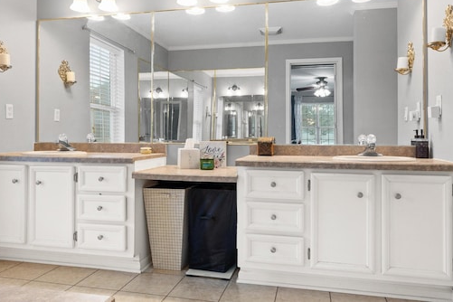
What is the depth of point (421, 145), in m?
2.754
